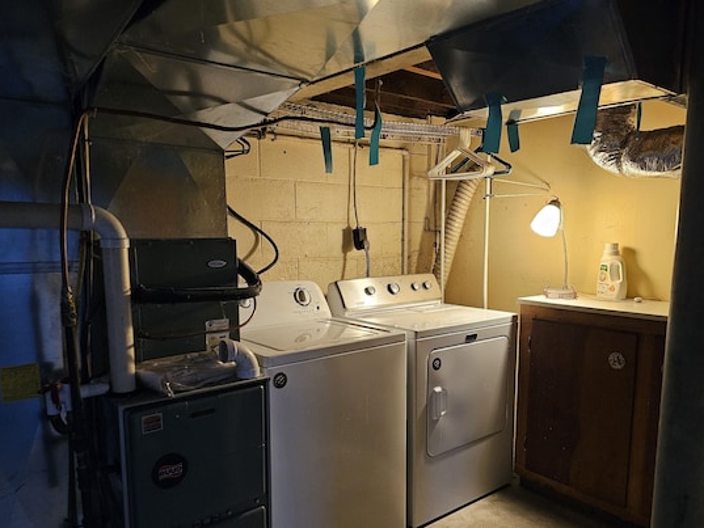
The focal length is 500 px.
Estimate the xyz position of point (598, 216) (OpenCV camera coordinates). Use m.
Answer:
(1.37, -0.26, 2.72)

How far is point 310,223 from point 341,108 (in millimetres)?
712

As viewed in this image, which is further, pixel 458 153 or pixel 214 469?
pixel 458 153

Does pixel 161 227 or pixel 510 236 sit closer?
pixel 161 227

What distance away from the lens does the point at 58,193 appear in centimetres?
162

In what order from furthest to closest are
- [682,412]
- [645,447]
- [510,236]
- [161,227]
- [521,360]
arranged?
[510,236] > [521,360] > [645,447] > [161,227] > [682,412]

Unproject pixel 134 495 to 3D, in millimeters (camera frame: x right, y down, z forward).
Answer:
(-624, 667, 1466)

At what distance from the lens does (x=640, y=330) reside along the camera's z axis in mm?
2170

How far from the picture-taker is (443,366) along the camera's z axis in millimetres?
2371

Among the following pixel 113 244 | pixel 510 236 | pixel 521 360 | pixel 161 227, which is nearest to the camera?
pixel 113 244

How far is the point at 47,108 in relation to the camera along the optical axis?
1596mm

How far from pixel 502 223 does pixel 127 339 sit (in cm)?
238

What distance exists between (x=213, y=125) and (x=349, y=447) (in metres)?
1.37

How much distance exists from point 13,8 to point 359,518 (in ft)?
7.20

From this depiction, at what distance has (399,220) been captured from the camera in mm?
3392

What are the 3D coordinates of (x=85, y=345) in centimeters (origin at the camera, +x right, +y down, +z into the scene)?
(-86, 26, 166)

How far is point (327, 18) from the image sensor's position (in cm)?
114

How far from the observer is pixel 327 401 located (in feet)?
6.56

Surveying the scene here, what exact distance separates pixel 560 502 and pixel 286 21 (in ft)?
8.65

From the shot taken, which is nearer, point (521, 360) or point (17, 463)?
point (17, 463)

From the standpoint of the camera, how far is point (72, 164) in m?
1.57

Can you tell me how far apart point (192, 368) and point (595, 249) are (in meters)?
2.22

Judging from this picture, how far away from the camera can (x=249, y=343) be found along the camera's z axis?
2.05m
